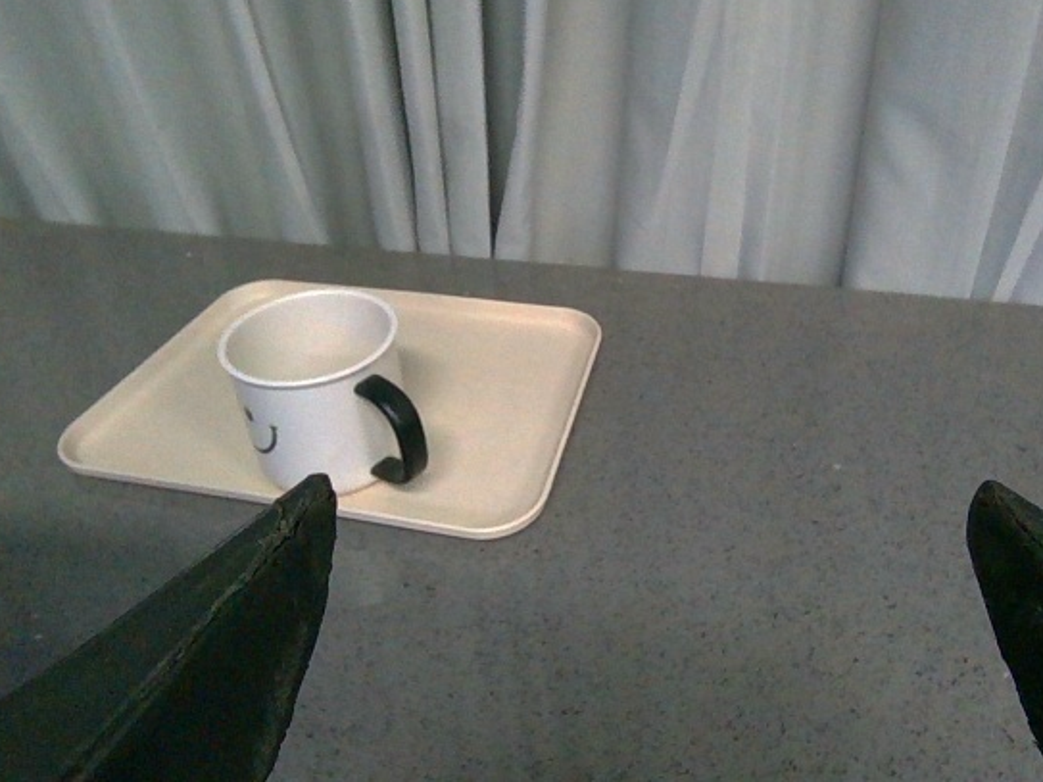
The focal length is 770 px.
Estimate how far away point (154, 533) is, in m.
0.414
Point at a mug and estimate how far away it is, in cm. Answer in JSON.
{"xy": [310, 360], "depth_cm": 45.3}
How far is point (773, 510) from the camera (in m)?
0.421
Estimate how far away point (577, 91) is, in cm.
58.9
